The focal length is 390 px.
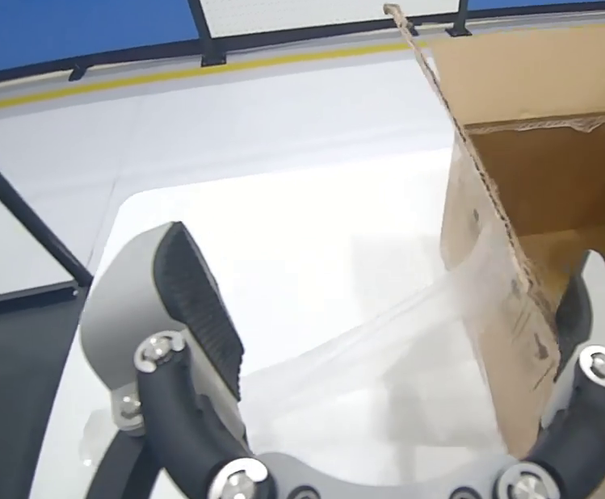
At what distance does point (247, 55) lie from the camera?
228.8 cm

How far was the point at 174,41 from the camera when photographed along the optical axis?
7.307ft

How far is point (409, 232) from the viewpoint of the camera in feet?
1.456

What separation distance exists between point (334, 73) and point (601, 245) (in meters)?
1.915

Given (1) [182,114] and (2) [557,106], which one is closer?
(2) [557,106]

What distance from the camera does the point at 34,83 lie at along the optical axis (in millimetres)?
2377

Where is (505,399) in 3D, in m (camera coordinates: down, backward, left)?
(0.118, -0.277, -0.155)

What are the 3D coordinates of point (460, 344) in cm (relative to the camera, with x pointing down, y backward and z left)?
(9.1, -34.6, -14.8)

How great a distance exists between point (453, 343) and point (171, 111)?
195.4 cm

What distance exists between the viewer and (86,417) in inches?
14.79

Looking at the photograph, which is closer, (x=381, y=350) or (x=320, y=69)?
(x=381, y=350)

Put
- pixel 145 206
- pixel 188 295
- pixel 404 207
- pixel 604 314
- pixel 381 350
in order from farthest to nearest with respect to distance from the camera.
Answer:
pixel 145 206, pixel 404 207, pixel 381 350, pixel 188 295, pixel 604 314

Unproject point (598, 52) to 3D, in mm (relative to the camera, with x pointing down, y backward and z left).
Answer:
(-191, -308, -279)

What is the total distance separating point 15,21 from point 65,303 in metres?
2.120

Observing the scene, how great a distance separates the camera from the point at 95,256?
139.0 cm

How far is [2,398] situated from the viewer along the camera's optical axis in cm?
64.4

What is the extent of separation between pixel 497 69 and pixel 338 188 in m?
0.252

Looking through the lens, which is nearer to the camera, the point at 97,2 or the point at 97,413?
the point at 97,413

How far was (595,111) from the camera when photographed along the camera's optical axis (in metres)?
0.279

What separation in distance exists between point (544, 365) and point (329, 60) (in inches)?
87.96

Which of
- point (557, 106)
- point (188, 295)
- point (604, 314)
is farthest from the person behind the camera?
point (557, 106)

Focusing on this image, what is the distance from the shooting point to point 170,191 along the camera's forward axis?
0.563m

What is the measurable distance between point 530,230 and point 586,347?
37.0 centimetres
